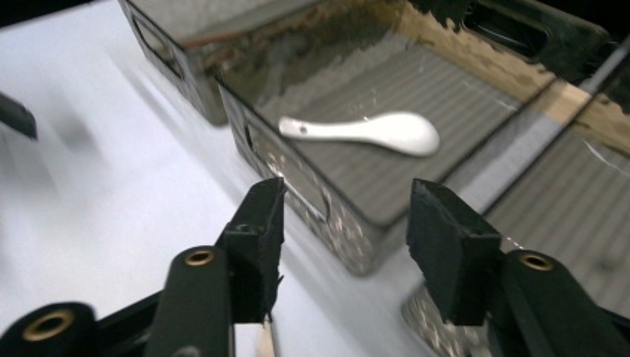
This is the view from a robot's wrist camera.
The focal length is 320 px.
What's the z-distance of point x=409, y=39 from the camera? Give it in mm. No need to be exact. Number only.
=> 366
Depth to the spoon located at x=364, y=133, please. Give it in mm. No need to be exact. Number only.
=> 269
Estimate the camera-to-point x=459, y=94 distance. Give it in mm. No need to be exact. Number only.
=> 313
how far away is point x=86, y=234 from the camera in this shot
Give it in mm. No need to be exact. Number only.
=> 229
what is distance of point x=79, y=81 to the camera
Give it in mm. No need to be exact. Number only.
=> 325
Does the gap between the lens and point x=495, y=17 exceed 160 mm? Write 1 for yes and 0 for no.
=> 1
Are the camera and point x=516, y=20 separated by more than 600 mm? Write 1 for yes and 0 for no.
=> 0
